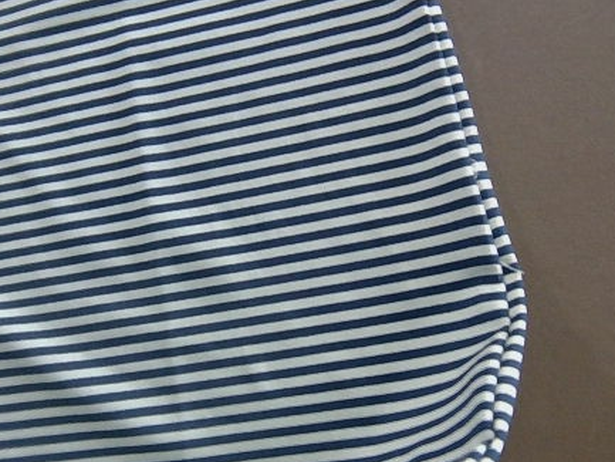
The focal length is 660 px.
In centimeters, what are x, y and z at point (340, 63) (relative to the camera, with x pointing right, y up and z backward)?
(1.2, 6.0, -23.6)

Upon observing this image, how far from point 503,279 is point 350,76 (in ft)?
0.292

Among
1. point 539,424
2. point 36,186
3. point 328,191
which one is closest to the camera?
point 539,424

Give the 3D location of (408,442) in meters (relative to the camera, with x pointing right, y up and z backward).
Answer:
(0.032, -0.067, -0.203)

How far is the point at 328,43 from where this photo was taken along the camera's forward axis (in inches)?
9.39

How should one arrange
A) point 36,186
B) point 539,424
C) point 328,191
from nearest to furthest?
point 539,424
point 328,191
point 36,186

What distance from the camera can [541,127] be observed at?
21.5cm

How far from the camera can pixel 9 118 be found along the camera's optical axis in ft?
0.864

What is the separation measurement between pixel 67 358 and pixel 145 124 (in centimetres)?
8.9

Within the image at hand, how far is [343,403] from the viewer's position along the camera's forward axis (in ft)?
0.703

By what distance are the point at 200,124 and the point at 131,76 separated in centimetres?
3.5

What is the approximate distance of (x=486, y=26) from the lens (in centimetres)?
22.4

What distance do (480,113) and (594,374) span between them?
0.093 meters

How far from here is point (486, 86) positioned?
0.221 meters

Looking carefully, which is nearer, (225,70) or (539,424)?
(539,424)

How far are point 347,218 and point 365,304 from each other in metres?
0.030

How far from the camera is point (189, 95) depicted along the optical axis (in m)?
0.248

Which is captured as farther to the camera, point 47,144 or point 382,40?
point 47,144

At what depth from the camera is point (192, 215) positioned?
237 millimetres

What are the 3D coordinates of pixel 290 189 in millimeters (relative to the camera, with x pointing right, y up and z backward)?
(-6, 14, -232)

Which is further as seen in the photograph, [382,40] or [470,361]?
[382,40]

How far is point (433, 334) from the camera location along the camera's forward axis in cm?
21.2
